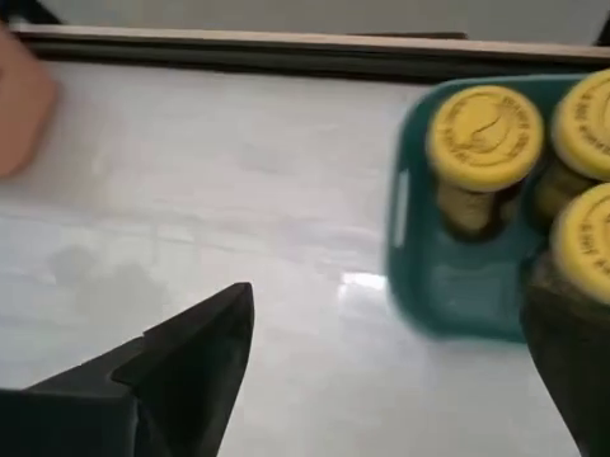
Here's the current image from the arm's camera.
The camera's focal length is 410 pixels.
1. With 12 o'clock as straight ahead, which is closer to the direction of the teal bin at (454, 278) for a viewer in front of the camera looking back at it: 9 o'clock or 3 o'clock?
9 o'clock.
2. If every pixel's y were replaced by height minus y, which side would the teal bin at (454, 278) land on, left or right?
Right.
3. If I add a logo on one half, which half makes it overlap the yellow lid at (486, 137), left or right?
Right.
